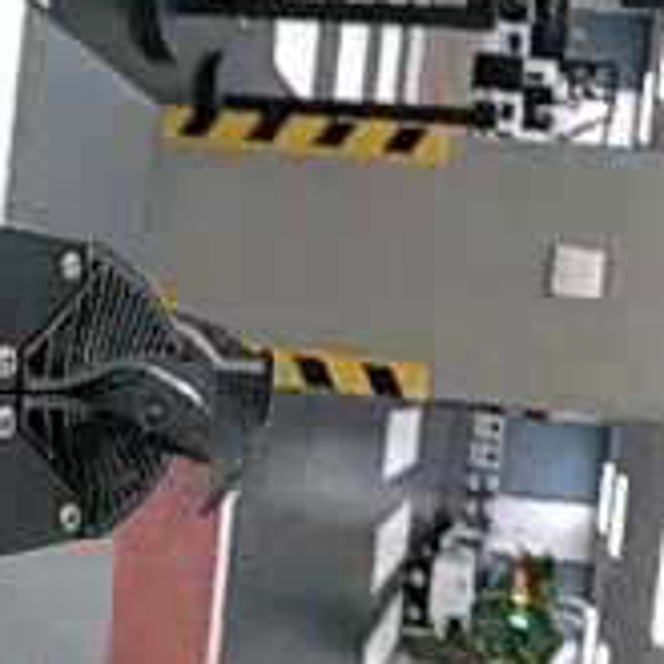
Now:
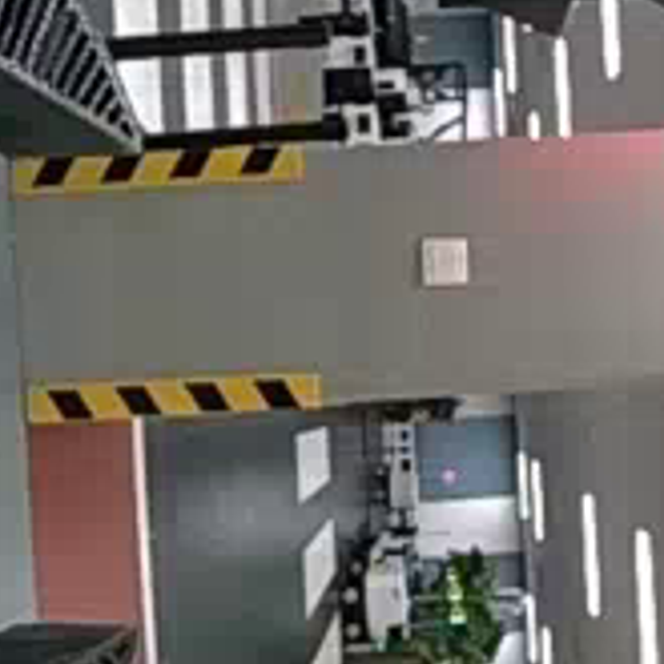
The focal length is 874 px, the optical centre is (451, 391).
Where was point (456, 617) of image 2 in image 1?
[518, 620]
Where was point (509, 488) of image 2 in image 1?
[590, 498]
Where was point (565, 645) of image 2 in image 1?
out of view
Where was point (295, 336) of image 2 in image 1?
[411, 323]
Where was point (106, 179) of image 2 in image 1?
[250, 137]
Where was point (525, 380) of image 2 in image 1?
[643, 409]
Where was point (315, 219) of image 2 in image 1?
[451, 208]
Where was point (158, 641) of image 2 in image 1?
[226, 598]
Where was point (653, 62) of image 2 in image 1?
out of view
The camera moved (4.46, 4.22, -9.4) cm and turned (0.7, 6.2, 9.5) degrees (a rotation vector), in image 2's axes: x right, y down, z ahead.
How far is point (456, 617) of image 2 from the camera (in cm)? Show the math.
Same point in image 1: (518, 620)
Lens distortion: small
Corrected for the turn = (518, 620) rotated by (-0.7, -6.2, -9.5) degrees = (461, 624)
Parallax in y = 624 - 617 = 7 px, too small to triangulate
Estimated depth: about 916.7 cm
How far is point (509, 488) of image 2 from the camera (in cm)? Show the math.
Same point in image 1: (590, 498)
Lens distortion: small
Corrected for the turn = (590, 498) rotated by (-0.7, -6.2, -9.5) degrees = (511, 491)
Parallax in y = 491 - 488 = 3 px, too small to triangulate
Estimated depth: about 1008.6 cm
